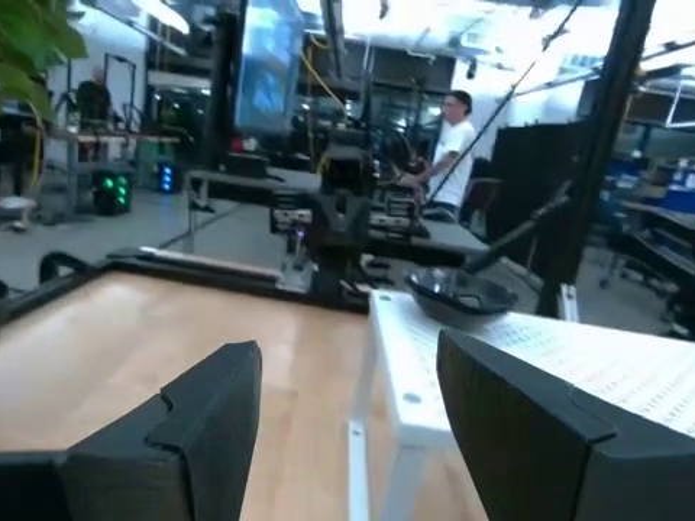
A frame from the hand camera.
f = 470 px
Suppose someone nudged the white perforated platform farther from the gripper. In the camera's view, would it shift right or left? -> right
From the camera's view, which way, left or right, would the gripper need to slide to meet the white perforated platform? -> right
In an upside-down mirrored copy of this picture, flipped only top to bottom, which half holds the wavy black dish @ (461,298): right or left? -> right
